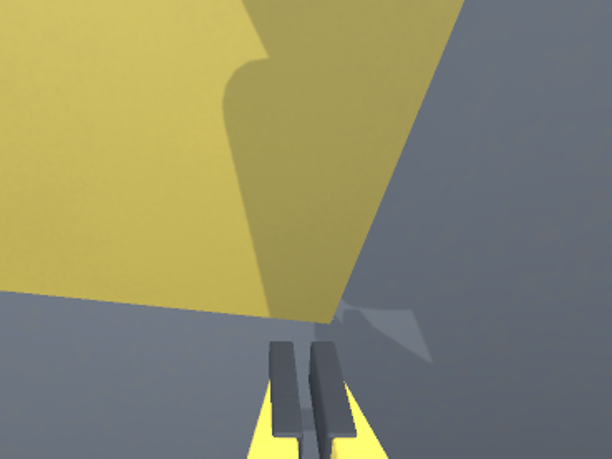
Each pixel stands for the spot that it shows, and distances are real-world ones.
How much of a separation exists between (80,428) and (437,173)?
17.5cm

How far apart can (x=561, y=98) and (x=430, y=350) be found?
0.340 ft

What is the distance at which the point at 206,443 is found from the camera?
0.642ft

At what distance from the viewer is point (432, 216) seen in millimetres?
146

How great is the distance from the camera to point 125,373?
16.3 centimetres

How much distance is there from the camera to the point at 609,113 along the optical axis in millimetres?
136

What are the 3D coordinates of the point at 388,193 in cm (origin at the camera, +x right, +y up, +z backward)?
(2.5, 1.1, -13.8)

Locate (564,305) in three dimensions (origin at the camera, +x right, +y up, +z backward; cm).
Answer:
(10.0, -3.0, -18.1)

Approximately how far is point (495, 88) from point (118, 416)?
0.184 meters

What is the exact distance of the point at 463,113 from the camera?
128 mm

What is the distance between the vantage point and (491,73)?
123 mm

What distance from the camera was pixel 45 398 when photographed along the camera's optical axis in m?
0.163

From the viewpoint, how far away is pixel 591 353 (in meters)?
0.201
